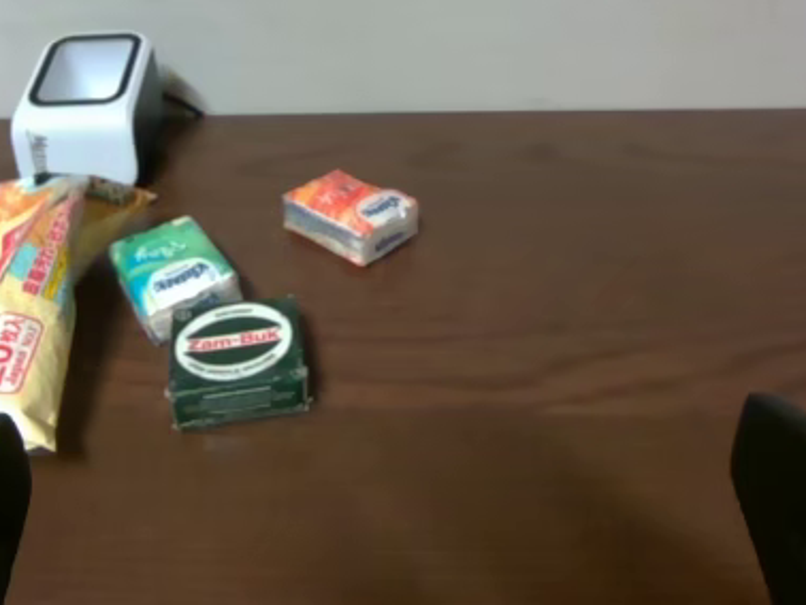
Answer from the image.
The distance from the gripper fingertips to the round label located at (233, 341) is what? 9.5 inches
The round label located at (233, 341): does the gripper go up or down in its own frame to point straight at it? down
